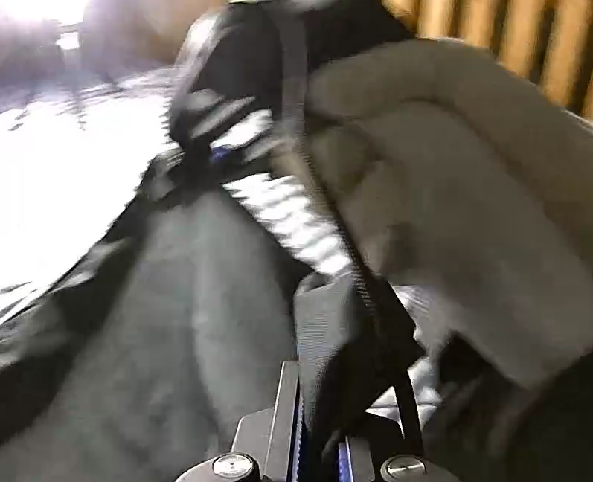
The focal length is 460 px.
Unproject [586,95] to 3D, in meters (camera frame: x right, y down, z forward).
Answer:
(0.312, -0.161, 0.407)

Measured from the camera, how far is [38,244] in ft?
1.200

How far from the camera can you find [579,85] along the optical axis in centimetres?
40.8

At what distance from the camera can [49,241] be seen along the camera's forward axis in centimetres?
37.0

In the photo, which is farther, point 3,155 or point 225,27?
point 3,155

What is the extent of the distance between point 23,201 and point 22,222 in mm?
44

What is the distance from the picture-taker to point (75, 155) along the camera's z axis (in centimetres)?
50.3

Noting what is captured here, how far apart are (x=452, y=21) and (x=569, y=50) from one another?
149 millimetres

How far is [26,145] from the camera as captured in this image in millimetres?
534

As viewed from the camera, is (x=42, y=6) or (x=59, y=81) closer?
(x=42, y=6)

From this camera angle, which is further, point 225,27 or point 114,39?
point 114,39

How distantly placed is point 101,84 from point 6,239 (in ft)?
1.518

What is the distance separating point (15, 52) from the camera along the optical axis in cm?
107.3

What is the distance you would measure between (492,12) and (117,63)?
73.0 centimetres

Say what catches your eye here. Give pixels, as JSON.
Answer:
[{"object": "dark pants", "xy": [33, 387]}]

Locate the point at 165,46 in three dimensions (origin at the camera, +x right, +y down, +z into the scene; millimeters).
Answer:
(-296, -435, 933)

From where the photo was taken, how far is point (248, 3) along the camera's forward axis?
164mm

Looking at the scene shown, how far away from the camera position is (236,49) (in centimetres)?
17.3
